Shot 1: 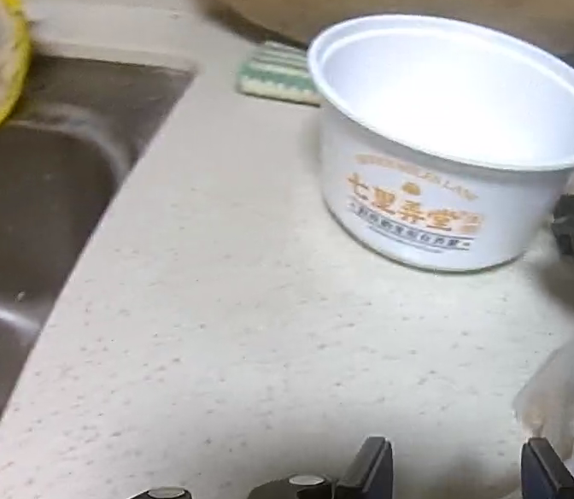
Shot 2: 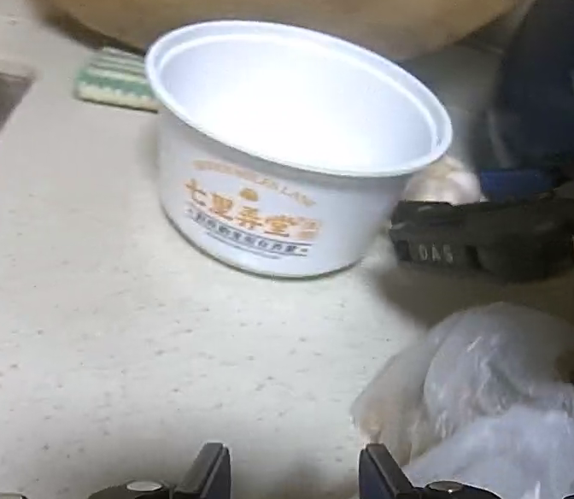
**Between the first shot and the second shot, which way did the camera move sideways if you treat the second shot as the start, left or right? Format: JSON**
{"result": "left"}

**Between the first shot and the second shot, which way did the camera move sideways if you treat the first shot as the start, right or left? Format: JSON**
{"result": "right"}

